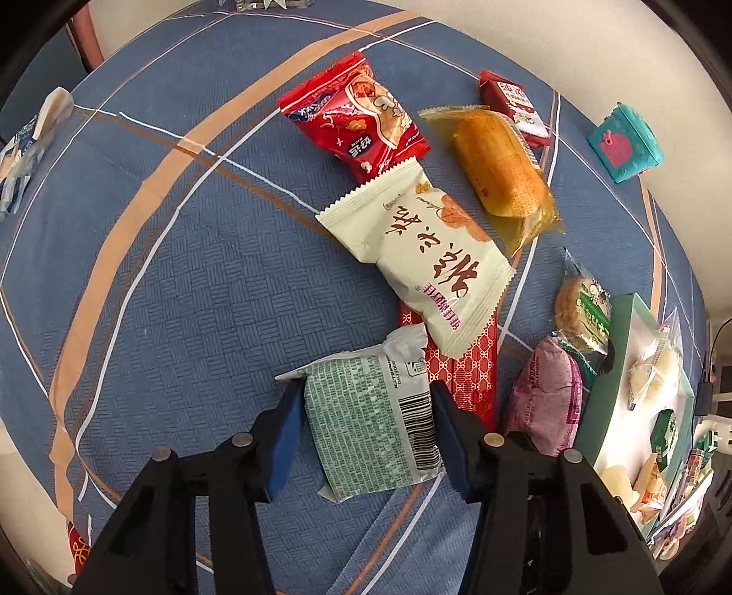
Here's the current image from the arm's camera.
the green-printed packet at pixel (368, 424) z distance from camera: 10 cm
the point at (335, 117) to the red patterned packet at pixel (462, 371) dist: 14 cm
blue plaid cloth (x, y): (183, 275)
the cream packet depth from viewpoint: 12 cm
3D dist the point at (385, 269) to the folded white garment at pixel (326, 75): folded white garment not visible
